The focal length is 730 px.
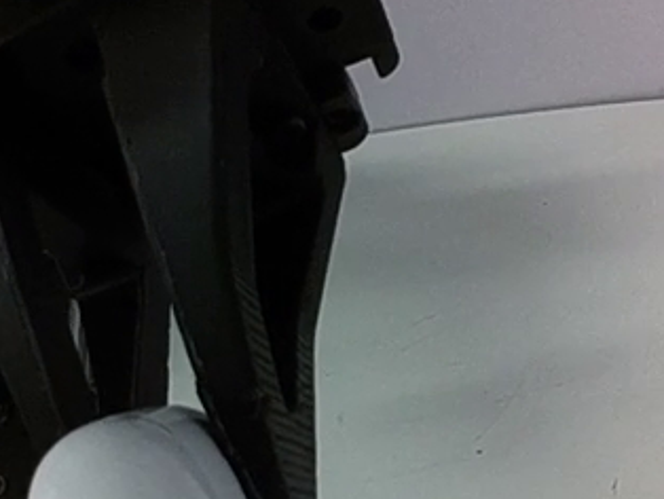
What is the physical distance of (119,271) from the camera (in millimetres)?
136

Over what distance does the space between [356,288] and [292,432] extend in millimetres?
383

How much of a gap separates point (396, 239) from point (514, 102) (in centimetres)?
16.9

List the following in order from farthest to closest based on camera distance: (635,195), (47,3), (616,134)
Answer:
(616,134)
(635,195)
(47,3)

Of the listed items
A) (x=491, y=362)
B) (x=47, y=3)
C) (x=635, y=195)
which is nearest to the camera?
(x=47, y=3)

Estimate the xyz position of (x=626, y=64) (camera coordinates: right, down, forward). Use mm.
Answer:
(240, -156, 554)

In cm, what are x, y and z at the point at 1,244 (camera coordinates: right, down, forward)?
(-4.8, -0.2, 9.9)

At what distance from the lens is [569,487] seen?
0.371 metres

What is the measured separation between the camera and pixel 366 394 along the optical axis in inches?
16.83

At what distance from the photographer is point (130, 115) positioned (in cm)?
9.8

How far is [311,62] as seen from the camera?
13.9 cm

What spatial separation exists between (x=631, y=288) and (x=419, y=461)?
187mm

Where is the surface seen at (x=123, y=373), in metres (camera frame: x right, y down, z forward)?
(-0.037, 0.021, 0.124)

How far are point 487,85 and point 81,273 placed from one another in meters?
0.481

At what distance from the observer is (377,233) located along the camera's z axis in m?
0.511

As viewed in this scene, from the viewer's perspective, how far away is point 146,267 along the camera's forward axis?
138 mm

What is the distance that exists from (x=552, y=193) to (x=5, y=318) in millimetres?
473

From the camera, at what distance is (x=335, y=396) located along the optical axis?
0.429 metres

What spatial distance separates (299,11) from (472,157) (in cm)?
44.0

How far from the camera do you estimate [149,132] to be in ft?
0.317

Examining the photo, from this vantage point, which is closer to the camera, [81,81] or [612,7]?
[81,81]

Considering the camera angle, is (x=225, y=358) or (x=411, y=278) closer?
(x=225, y=358)

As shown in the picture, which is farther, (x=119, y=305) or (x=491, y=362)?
(x=491, y=362)
